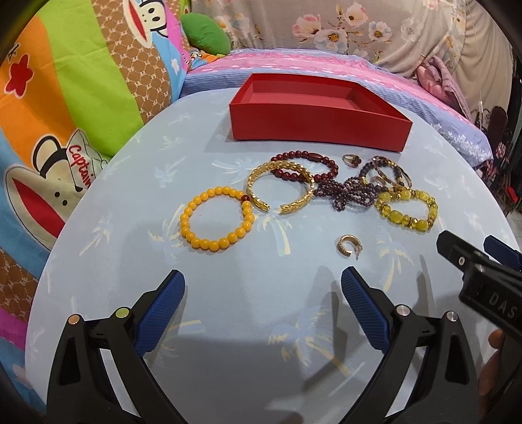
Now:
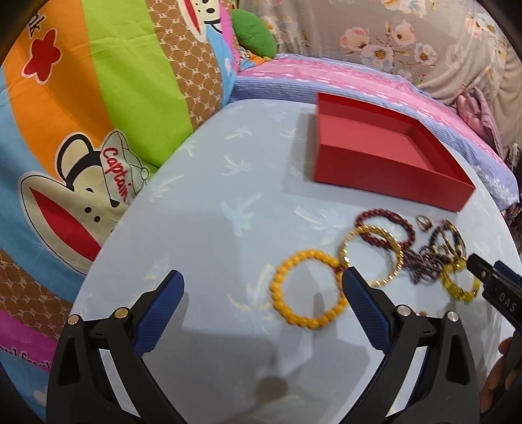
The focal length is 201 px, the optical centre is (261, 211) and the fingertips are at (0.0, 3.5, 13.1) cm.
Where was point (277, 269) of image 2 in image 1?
[187, 205]
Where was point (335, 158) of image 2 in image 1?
[246, 114]
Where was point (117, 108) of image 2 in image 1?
[78, 111]
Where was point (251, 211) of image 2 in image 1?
[175, 169]
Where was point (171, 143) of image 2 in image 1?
[123, 136]
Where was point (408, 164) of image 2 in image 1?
[327, 107]
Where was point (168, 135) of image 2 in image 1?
[121, 130]
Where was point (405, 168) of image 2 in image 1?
[325, 111]
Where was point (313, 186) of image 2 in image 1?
[235, 144]
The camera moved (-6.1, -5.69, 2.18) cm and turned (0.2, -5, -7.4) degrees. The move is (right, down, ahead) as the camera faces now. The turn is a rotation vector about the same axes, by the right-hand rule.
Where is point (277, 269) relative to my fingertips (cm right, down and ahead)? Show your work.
In image 1: (187, 205)
Lens distortion: small
Corrected for the turn = (187, 205) rotated by (-0.2, 5, 7.4) degrees = (208, 198)
Shift in y = 198 - 269 = -71 px
Pixels from centre = 198 - 211 = -13 px
Depth = (focal length · move down - pixels from centre · move ahead) / shift = (201 · (-5.69) - (-13) · 2.18) / (-71) = (-1143.69 - (-28.34)) / (-71) = -1115.35 / (-71) = 15.7 cm
Right of the camera = (x - centre x) · depth / focal length = (277 - 261) · 15.7 / 201 = 1.2 cm
Down from the camera = (y - centre y) · depth / focal length = (269 - 211) · 15.7 / 201 = 4.5 cm
From the fingertips = (right, down, depth) - fingertips = (1.2, 4.5, 15.7) - (0.0, 3.5, 13.1) = (1.2, 1.0, 2.6) cm
If I closed now, would that point be between the fingertips? no
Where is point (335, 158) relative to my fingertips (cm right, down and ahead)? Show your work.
In image 1: (246, 114)
Lens distortion: too large to triangulate
Depth ≈ 19.1 cm
Right of the camera ≈ 7.6 cm
Down from the camera ≈ -5.5 cm
From the fingertips = (right, down, depth) - fingertips = (7.6, -5.5, 19.1) - (0.0, 3.5, 13.1) = (7.6, -9.0, 6.0) cm
If I closed now, would that point be between the fingertips? no
